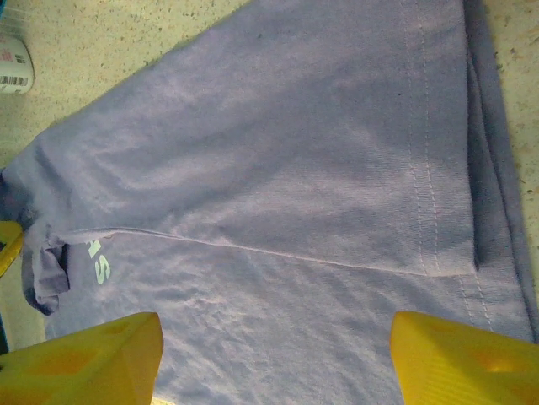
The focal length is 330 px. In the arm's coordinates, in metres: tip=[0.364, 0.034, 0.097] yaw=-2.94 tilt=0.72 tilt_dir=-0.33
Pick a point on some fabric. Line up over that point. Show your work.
Fabric: at (298, 180)
Going straight down, the gripper lands at: (380, 258)
Offset right in the image ≈ -0.047 m
Offset up in the image ≈ 0.037 m
Image right, in the arm's axes = (cos(yaw), sin(yaw)) = (cos(-2.94), sin(-2.94)) = (-0.980, -0.200)
Image up, in the arm's axes = (-sin(yaw), cos(yaw)) = (0.200, -0.980)
Move = offset right * image right + offset up * image up = -0.047 * (-0.980, -0.200) + 0.037 * (0.200, -0.980) = (0.053, -0.027) m
New position = tip + move = (0.364, 0.034) + (0.053, -0.027) = (0.417, 0.007) m
Distance to move = sqrt(0.053^2 + (-0.027)^2) = 0.059 m
Already lined up (within 0.02 m)? 0.059 >= 0.02, so no
